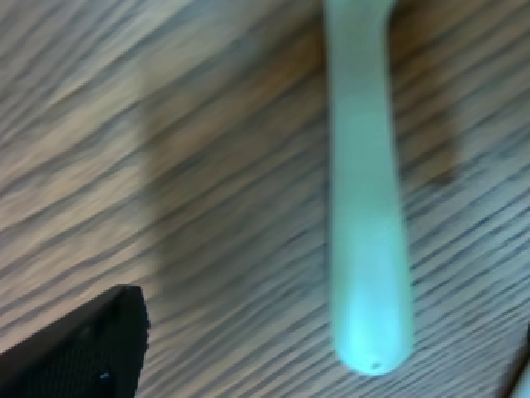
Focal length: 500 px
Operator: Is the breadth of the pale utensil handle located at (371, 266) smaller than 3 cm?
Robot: Yes
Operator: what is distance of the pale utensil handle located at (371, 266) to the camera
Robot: 13.0 cm
